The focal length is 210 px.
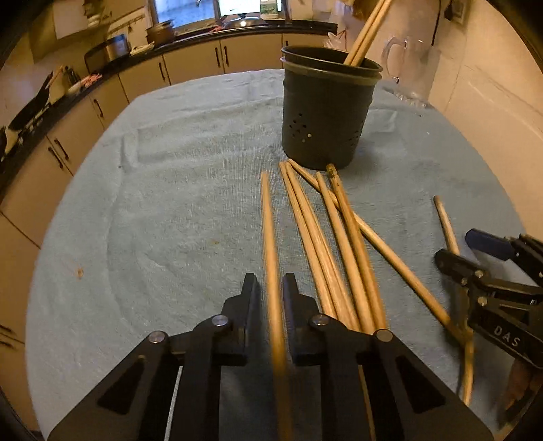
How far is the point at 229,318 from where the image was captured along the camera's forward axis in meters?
0.079

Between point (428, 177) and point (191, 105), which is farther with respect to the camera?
point (191, 105)

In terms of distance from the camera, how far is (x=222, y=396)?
0.089 meters

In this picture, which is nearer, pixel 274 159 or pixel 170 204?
pixel 170 204

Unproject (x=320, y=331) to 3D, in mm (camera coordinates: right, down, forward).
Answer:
(19, 41, 72)

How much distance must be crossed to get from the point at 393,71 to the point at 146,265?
1.779 feet

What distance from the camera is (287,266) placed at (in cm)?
13.4

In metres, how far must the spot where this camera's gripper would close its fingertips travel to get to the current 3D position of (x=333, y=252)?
0.048

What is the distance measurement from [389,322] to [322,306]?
0.049 m

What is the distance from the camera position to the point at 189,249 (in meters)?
0.142

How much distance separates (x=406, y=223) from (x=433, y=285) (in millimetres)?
57

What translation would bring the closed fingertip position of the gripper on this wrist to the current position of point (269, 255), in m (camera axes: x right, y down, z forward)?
(0.000, -0.015, 0.005)

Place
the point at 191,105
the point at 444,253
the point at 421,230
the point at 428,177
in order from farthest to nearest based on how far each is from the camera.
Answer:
the point at 191,105 → the point at 428,177 → the point at 421,230 → the point at 444,253

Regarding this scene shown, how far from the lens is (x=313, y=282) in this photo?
5.03 inches

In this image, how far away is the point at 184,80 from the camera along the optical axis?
1.015 m

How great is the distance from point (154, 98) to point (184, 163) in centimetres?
28.9

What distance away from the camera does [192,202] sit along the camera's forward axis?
0.166m

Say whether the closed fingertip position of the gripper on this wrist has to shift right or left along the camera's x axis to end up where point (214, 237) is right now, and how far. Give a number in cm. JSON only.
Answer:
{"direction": "left", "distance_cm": 4.0}

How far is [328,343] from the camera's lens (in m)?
0.064

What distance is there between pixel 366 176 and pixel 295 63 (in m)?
0.119

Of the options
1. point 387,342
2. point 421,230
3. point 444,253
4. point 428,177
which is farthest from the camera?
point 428,177

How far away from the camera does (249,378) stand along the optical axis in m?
0.096

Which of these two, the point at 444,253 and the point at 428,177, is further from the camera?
the point at 428,177

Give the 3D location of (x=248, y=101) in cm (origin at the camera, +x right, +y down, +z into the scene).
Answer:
(-3.2, -18.2, 26.7)

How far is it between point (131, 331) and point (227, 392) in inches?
3.03

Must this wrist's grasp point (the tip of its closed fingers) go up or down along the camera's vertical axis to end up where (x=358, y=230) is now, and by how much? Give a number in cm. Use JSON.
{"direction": "up", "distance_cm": 3.1}

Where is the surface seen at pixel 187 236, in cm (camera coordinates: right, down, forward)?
(-6.2, 0.8, 14.8)
